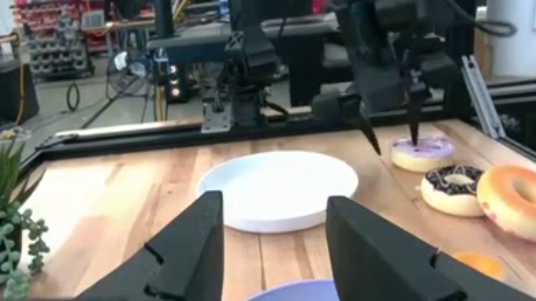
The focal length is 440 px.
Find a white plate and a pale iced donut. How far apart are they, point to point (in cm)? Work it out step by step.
White plate: at (278, 185), depth ≈ 55.5 cm
Pale iced donut: at (423, 158), depth ≈ 57.3 cm
Difference in the image plane ≈ 19.3 cm
Depth difference = 57.3 − 55.5 = 1.8 cm
Distance = √(difference in the image plane² + depth difference²) = √(19.3² + 1.8²) = 19.4 cm
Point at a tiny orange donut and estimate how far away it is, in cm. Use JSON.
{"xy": [524, 201], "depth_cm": 39.4}
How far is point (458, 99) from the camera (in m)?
0.764
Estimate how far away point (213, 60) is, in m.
0.866
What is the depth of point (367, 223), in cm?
8.8
